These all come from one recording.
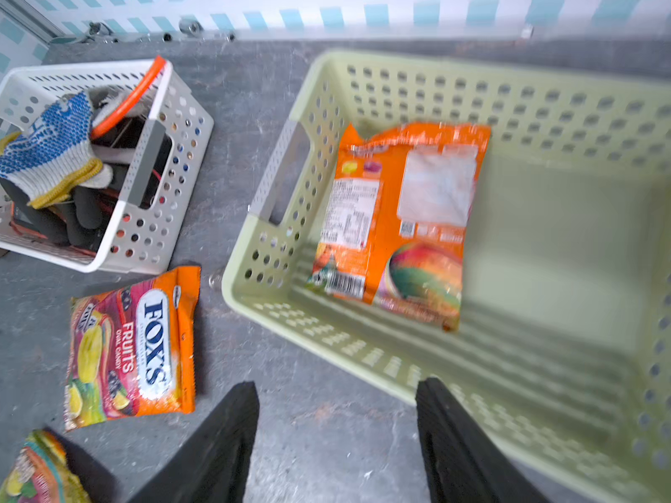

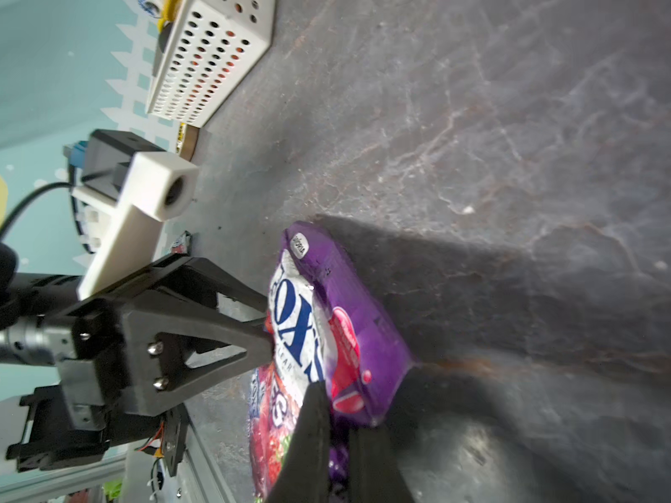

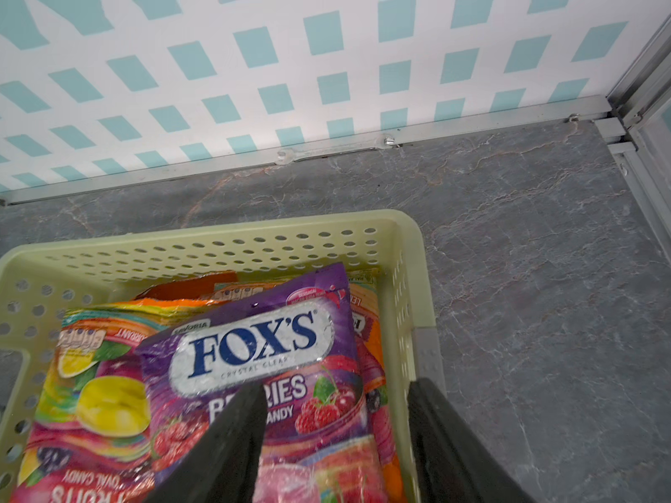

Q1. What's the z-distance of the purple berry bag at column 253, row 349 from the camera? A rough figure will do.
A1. 7 inches.

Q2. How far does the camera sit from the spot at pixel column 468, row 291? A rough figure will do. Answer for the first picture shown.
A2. 9 inches.

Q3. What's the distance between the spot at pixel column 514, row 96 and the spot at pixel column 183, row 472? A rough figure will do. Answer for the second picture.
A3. 18 inches.

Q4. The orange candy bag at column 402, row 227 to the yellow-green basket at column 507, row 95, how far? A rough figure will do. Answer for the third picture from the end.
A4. 5 inches.

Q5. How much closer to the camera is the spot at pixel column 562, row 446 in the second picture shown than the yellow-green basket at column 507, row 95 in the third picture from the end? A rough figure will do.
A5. 5 inches.

